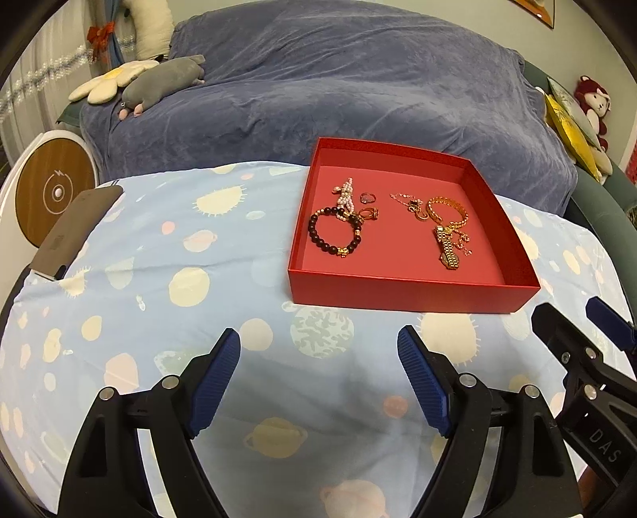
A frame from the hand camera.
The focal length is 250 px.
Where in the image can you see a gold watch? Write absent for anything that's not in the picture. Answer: column 448, row 249
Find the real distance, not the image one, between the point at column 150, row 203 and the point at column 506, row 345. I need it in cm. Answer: 48.4cm
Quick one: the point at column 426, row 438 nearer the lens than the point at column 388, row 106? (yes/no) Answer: Yes
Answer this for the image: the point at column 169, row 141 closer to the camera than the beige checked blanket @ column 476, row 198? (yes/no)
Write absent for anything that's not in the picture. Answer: absent
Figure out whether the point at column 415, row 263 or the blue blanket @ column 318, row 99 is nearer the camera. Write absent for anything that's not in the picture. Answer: The point at column 415, row 263
